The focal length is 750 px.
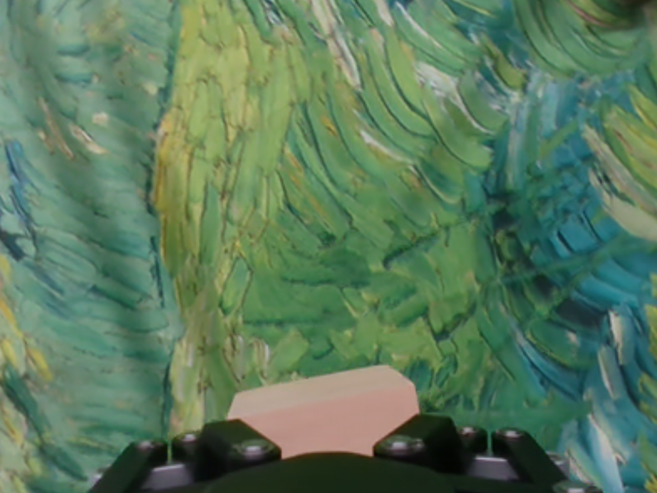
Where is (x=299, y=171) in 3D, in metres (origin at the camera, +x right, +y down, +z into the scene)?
(-0.012, -0.031, 0.317)

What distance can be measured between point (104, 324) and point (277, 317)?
0.071 m

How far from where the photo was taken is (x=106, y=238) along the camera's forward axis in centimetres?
31.5

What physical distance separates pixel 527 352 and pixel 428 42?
137 mm

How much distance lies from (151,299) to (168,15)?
118mm

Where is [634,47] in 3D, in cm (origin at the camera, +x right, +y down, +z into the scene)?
(13.0, -8.5, 31.9)

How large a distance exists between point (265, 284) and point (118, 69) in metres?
0.108

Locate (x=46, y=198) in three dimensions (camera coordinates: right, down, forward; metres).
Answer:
(-0.117, -0.020, 0.315)

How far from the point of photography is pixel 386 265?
318mm

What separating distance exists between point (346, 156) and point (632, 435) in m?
0.168

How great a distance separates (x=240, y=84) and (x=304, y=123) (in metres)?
0.031

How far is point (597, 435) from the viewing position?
12.58 inches

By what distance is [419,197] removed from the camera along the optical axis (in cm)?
31.8

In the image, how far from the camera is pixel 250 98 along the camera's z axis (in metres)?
0.317

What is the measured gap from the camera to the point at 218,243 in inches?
12.46

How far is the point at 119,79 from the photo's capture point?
12.34 inches

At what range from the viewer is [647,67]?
1.047 ft

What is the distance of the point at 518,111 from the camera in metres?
0.319
